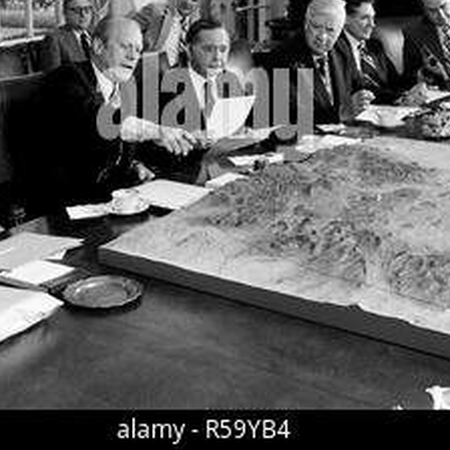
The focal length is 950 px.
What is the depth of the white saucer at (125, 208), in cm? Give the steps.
Edge pixels: (107, 209), (149, 207)
Actual span: about 11.2 cm
Span in pixels = sqrt((149 - 107)^2 + (209 - 207)^2) = 42 px
Depth = focal length * actual span / span in pixels = 950 * 11.2 / 42 = 253.3 cm
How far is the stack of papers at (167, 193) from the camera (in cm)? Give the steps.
Edge pixels: (134, 187), (198, 200)
Actual span: about 18.6 cm
Span in pixels = sqrt((198 - 134)^2 + (200 - 187)^2) = 65 px
Depth = focal length * actual span / span in pixels = 950 * 18.6 / 65 = 271.8 cm
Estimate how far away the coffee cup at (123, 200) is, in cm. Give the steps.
Edge pixels: (109, 202), (138, 202)
Actual span: about 7.8 cm
Span in pixels = 138 - 109 = 29 px
Depth = focal length * actual span / span in pixels = 950 * 7.8 / 29 = 255.5 cm
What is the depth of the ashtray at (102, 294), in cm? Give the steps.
Edge pixels: (61, 294), (143, 291)
Actual span: about 17.4 cm
Span in pixels = sqrt((143 - 61)^2 + (294 - 291)^2) = 82 px
Depth = focal length * actual span / span in pixels = 950 * 17.4 / 82 = 201.6 cm
